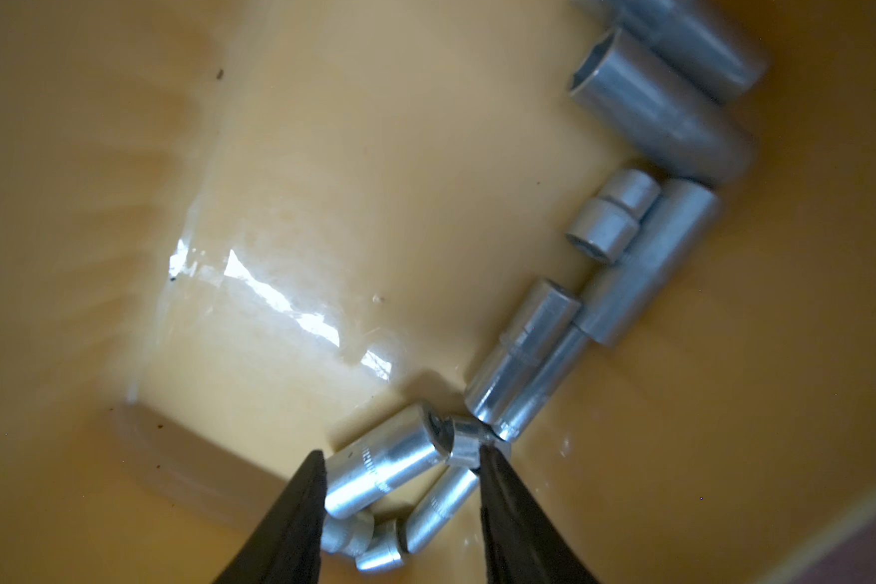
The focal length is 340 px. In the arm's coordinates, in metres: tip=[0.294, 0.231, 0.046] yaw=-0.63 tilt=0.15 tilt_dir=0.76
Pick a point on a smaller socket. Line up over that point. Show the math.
Smaller socket: at (464, 444)
Going straight down, the gripper lands at: (409, 414)
Gap right in the picture ≈ 0.019 m
Gap up in the picture ≈ -0.009 m
Picture right, in the arm's axes = (cos(yaw), sin(yaw)) = (cos(-0.63), sin(-0.63)) = (0.808, -0.589)
Picture up, in the arm's axes = (-sin(yaw), cos(yaw)) = (0.589, 0.808)
Move = gap right * picture right + gap up * picture up = 0.019 * (0.808, -0.589) + (-0.009) * (0.589, 0.808) = (0.010, -0.018) m
Target = tip + move = (0.294, 0.231) + (0.010, -0.018) = (0.304, 0.213) m
Distance to move = sqrt(0.010^2 + (-0.018)^2) = 0.021 m
Lined up already (within 0.02 m)? 0.021 >= 0.02, so no
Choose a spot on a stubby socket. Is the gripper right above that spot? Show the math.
Stubby socket: at (384, 472)
Going straight down, the gripper lands at: (409, 414)
Gap right in the picture ≈ -0.008 m
Gap up in the picture ≈ -0.017 m
Picture right, in the arm's axes = (cos(yaw), sin(yaw)) = (cos(-0.63), sin(-0.63)) = (0.808, -0.589)
Picture up, in the arm's axes = (-sin(yaw), cos(yaw)) = (0.589, 0.808)
Move = gap right * picture right + gap up * picture up = -0.008 * (0.808, -0.589) + (-0.017) * (0.589, 0.808) = (-0.016, -0.009) m
Target = tip + move = (0.294, 0.231) + (-0.016, -0.009) = (0.278, 0.222) m
Distance to move = sqrt((-0.016)^2 + (-0.009)^2) = 0.018 m
Lined up (within 0.02 m)? 0.018 < 0.02, so yes
